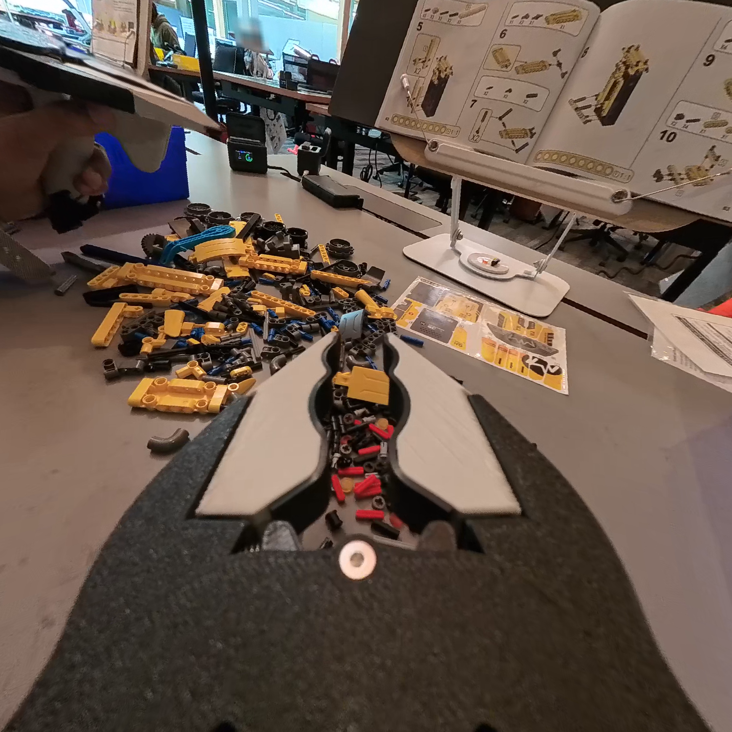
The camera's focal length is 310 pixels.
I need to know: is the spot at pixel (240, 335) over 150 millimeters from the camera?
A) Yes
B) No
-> A
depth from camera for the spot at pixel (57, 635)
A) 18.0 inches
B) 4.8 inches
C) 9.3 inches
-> B
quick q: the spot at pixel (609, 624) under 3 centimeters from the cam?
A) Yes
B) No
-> B
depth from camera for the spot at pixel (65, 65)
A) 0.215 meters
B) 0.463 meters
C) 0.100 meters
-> A
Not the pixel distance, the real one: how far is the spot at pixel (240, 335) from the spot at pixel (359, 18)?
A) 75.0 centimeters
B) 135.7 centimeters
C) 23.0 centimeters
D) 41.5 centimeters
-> D
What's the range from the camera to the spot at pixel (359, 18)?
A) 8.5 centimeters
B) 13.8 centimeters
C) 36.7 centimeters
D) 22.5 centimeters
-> C
